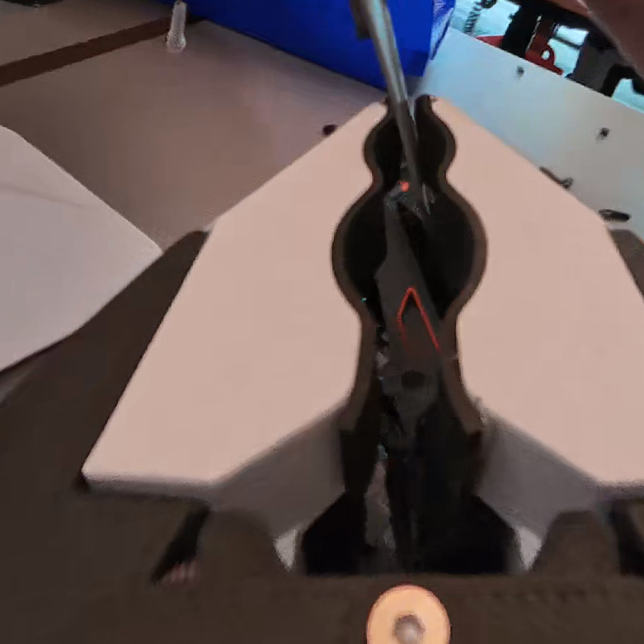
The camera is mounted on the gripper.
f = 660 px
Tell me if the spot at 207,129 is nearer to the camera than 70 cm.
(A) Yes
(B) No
(A)
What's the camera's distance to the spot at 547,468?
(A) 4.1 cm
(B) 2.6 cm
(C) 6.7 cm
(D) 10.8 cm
(C)
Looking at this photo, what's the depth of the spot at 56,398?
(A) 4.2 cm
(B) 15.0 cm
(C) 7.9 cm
(C)
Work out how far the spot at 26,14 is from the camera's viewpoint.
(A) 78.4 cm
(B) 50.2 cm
(B)
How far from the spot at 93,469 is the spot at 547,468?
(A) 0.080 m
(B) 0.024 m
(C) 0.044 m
(C)
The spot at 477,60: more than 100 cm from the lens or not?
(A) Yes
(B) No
(B)
